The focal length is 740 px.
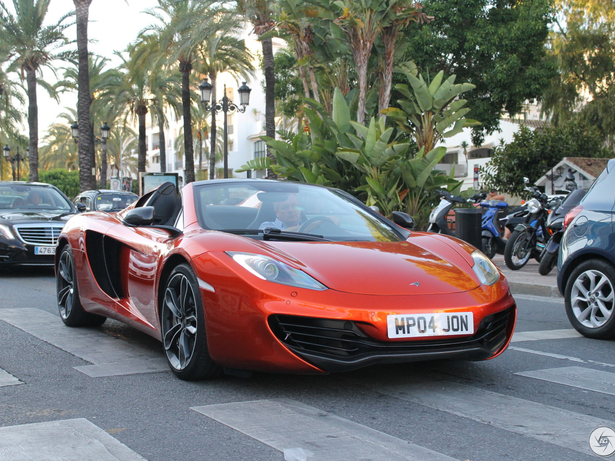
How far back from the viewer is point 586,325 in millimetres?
6116

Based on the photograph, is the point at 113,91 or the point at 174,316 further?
the point at 113,91

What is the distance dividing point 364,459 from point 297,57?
1574 centimetres

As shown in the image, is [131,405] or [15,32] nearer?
[131,405]

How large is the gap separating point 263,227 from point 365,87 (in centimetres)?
1176

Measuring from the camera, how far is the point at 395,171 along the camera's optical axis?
45.0 feet

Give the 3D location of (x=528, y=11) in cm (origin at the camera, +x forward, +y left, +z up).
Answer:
(2766, -830, 824)

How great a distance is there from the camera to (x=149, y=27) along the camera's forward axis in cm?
3459

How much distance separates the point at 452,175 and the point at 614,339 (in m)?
8.12

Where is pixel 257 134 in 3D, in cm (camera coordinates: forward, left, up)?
(7906, 536, 1027)

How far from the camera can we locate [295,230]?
4.90m

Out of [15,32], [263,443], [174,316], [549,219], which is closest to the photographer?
[263,443]

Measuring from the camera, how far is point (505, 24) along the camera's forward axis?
28186mm

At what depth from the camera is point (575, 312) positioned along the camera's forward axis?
6238 mm

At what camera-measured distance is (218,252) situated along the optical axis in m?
4.22

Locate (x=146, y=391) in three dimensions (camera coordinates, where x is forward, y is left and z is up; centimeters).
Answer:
(419, 91, -91)

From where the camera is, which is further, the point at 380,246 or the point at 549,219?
the point at 549,219

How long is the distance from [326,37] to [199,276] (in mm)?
13837

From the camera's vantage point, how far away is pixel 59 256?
6.91 meters

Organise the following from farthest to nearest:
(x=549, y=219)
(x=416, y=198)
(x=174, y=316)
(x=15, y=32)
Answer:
1. (x=15, y=32)
2. (x=416, y=198)
3. (x=549, y=219)
4. (x=174, y=316)

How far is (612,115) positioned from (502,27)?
8.24 m

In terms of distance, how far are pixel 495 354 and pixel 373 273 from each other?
862mm

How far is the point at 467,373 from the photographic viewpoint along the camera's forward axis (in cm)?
458
